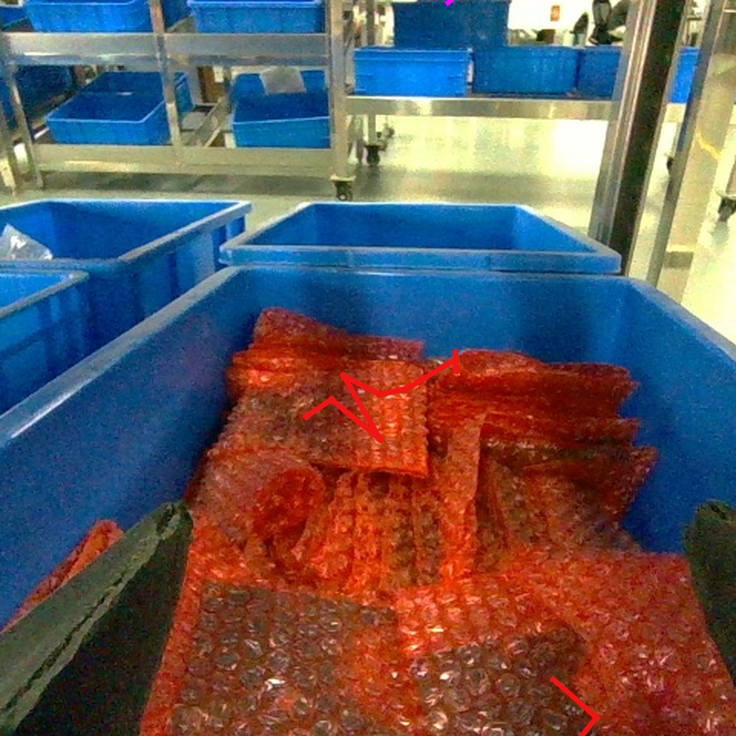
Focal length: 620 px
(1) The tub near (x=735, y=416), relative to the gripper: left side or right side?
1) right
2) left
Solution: 1)
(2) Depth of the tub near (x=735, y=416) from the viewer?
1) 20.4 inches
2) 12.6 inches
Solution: 2)
